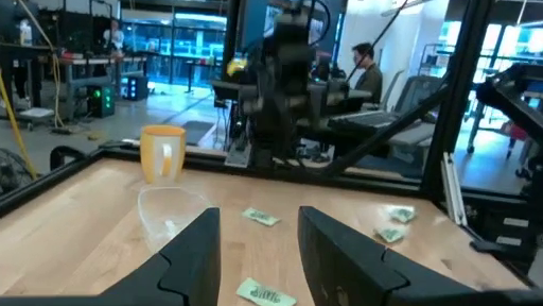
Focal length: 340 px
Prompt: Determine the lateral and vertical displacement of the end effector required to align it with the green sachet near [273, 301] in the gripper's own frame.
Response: right: 0.04 m and down: 0.21 m

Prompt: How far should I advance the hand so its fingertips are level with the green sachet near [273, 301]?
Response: 0.20 m

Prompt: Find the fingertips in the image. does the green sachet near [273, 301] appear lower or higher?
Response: lower

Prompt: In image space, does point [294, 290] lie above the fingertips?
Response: no

